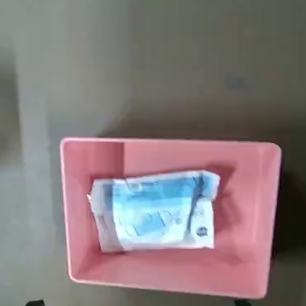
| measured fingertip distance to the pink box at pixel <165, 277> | 40.1 cm |
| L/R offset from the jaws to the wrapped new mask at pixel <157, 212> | right 0.4 cm |
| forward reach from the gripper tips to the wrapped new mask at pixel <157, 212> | 40.9 cm |
